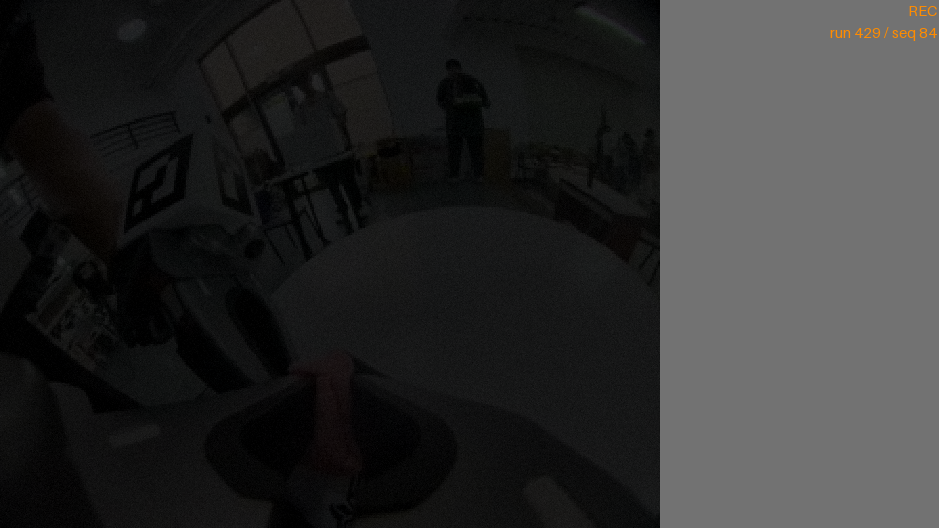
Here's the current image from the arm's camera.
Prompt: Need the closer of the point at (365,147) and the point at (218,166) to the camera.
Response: The point at (218,166)

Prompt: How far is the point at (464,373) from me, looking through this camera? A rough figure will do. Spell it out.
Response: Ten centimetres

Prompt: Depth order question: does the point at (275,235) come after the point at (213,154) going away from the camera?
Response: Yep

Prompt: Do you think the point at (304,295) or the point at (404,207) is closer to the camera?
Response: The point at (304,295)

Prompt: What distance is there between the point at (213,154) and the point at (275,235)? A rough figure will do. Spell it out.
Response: Two hundred eighty centimetres

